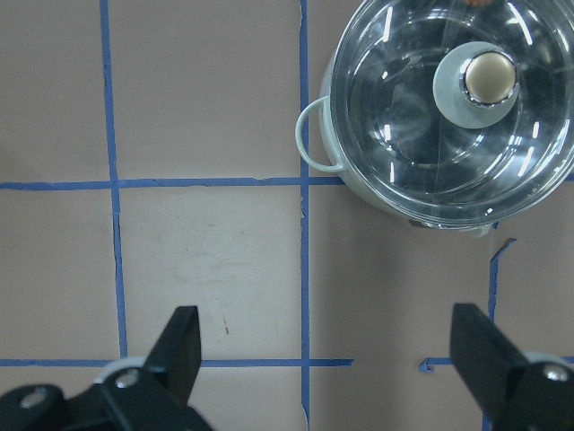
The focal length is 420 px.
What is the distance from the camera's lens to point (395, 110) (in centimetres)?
44.6

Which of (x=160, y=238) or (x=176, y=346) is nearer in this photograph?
(x=176, y=346)

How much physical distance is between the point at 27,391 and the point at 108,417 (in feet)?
0.07

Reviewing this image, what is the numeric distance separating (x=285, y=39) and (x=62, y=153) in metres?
0.31

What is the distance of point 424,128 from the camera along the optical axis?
17.60 inches

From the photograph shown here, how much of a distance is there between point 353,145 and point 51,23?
40.0cm

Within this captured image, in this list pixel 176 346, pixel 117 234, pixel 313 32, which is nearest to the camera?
pixel 176 346

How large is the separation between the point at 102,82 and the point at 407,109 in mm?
361

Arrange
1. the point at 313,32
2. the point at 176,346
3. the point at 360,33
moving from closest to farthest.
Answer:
the point at 176,346 → the point at 360,33 → the point at 313,32

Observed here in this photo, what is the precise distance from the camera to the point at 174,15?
1.632 ft

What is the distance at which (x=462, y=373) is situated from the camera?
0.444ft

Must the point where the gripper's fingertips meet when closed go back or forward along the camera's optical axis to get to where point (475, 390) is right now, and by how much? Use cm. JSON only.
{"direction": "back", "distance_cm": 3.4}

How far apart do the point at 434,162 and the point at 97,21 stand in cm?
42.8

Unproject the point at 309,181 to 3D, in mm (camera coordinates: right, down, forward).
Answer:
(19, -40, 518)

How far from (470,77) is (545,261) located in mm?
321

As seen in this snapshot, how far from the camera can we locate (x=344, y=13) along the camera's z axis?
0.49 m

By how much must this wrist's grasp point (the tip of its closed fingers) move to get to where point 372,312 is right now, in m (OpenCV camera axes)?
(0.088, 0.086, 0.377)

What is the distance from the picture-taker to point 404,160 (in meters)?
0.46

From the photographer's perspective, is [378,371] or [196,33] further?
[378,371]

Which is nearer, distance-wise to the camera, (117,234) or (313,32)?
(313,32)

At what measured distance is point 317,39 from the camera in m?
0.50

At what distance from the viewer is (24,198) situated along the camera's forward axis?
20.70 inches

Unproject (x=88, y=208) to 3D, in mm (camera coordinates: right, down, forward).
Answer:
(-259, -7, 526)

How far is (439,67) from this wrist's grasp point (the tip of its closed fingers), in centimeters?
26.4

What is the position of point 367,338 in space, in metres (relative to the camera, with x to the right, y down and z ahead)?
(0.094, 0.161, 0.540)

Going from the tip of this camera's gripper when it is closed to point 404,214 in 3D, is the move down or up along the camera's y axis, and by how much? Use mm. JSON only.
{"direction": "up", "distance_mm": 39}

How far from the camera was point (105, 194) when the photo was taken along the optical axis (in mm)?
524
